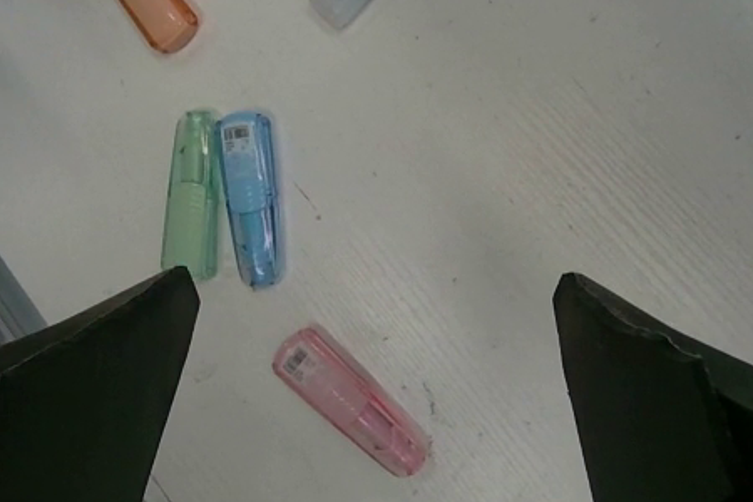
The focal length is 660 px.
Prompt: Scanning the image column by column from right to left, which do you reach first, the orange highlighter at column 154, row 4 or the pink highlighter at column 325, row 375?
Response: The pink highlighter.

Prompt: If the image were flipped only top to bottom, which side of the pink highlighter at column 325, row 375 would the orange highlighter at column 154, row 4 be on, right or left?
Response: Left.

